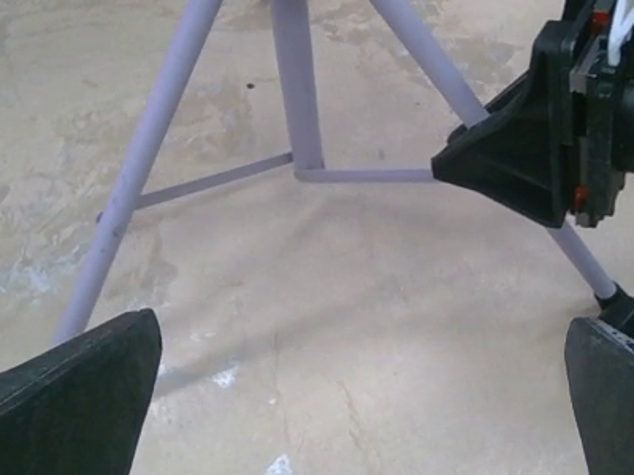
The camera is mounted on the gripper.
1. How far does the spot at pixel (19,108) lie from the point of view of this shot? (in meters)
approximately 0.550 m
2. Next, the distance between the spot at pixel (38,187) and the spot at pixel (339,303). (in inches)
approximately 9.3 in
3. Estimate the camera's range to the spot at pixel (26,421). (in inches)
approximately 3.9 in
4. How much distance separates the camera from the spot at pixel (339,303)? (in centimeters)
approximately 45.9 cm
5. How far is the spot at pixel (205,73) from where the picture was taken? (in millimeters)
approximately 558 mm
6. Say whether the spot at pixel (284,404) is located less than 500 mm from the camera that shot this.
yes
